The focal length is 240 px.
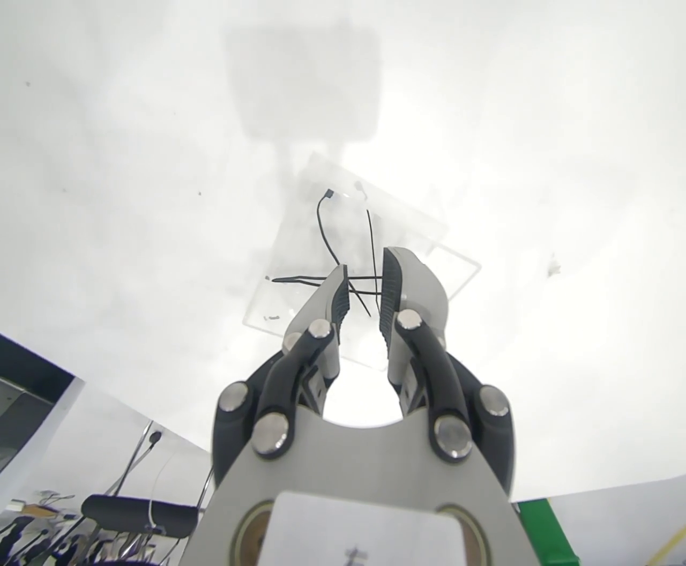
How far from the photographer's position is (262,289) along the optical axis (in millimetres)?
174

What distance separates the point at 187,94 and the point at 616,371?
1.237 feet

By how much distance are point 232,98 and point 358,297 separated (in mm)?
133

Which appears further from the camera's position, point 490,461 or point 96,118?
point 96,118

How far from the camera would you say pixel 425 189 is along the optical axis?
0.448 ft

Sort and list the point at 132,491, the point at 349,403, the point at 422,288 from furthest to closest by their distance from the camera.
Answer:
the point at 132,491 > the point at 349,403 > the point at 422,288

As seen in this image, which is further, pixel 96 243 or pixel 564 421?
pixel 564 421

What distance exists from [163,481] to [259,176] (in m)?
2.76

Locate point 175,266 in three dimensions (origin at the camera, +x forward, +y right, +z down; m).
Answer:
(0.163, -0.129, 0.001)

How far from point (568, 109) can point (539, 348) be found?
17.9 centimetres

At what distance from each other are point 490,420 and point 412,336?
30mm

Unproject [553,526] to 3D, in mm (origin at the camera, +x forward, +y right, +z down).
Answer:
(1458, 1165, 1608)

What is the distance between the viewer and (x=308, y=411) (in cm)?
6.5

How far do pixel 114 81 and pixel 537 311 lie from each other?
28.7cm

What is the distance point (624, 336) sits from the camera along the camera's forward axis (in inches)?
7.73

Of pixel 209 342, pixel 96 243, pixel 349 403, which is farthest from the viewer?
pixel 349 403

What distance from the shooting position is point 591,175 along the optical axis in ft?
0.43

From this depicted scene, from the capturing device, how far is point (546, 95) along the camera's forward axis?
4.49 inches

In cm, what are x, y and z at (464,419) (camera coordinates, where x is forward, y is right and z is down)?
(6.0, 2.6, 3.9)

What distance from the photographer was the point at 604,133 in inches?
4.80

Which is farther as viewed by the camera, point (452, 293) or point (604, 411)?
point (604, 411)

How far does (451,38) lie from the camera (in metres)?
0.10

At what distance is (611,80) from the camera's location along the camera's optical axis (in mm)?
111
